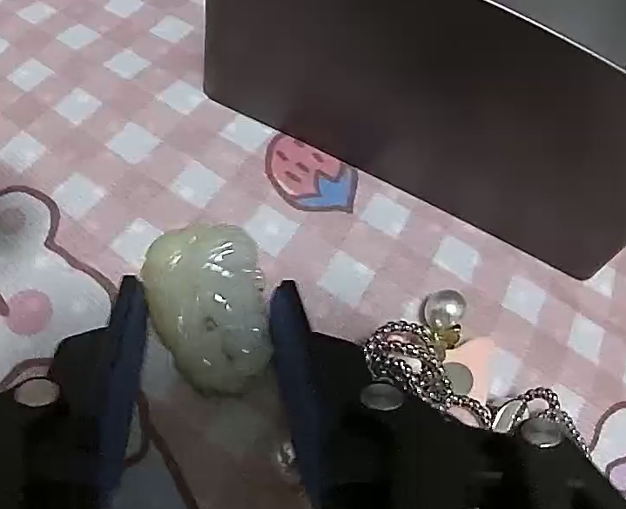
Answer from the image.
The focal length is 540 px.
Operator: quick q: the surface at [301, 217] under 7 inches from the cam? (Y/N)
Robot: Y
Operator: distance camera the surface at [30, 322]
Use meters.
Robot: 0.115
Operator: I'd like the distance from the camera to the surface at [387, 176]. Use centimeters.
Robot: 15.4
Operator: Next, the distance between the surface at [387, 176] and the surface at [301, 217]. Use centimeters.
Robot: 2.9
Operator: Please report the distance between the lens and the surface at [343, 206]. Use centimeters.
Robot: 15.0
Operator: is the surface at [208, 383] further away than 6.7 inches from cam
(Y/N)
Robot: N
